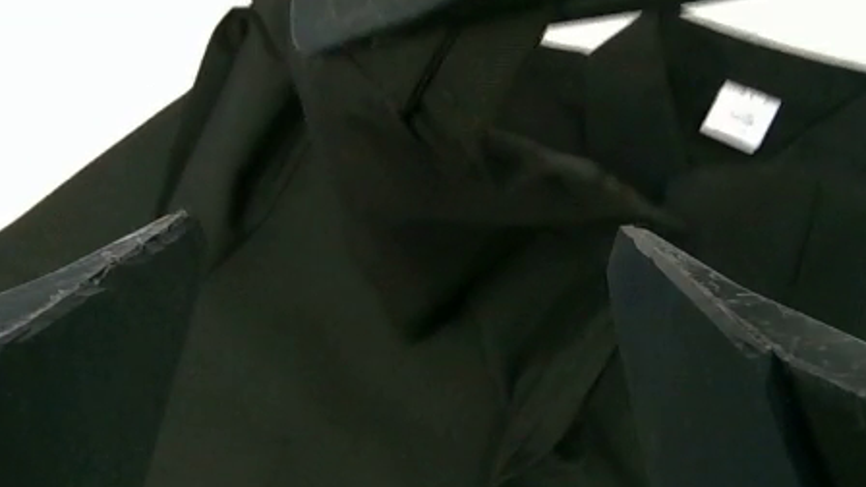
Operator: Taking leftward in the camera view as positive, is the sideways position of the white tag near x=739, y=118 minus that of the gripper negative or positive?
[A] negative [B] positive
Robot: [A]
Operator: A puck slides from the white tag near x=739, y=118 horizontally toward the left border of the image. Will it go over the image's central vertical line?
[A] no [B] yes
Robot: [B]
